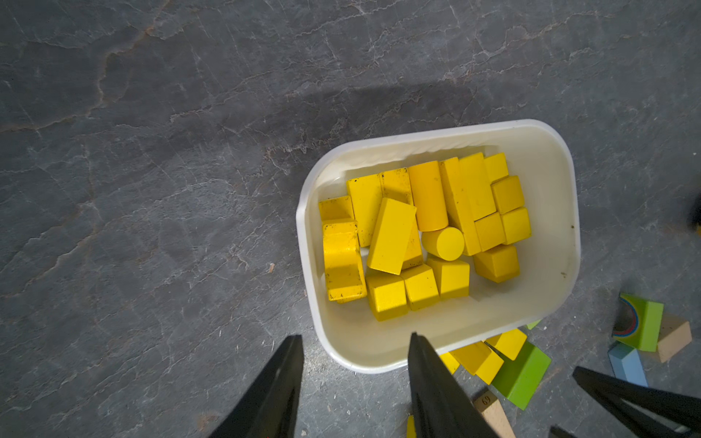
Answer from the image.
Give me the width of the white plastic tub, please.
[a] 112 mm [b] 162 mm
[b] 162 mm

How far does the camera sit from the blue block?
[a] 312 mm [b] 146 mm
[a] 312 mm

How far apart are the white plastic tub at <366, 344> and the blue block at <624, 356> in real space, point to point?
[a] 598 mm [b] 218 mm [c] 991 mm [d] 361 mm
[d] 361 mm

